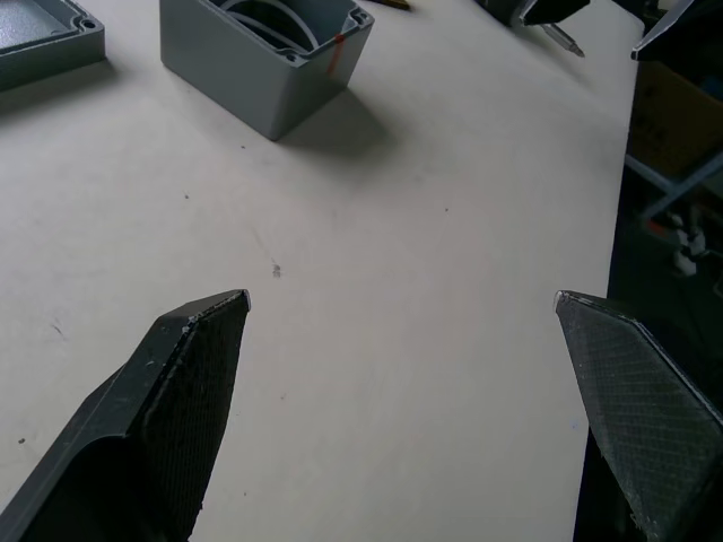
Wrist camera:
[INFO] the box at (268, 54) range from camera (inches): 7
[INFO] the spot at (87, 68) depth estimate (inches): 8
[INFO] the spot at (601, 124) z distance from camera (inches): 14
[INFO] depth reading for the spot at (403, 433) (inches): 6
